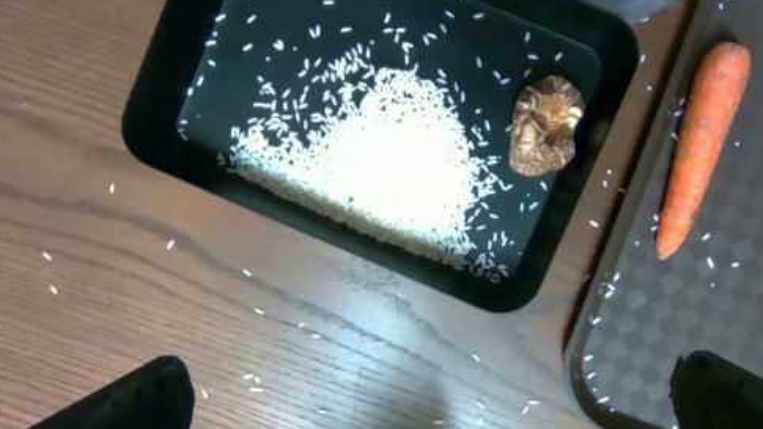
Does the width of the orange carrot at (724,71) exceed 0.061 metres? no
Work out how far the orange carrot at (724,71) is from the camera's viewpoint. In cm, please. 30.1 centimetres
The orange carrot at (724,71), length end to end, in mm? 134 millimetres
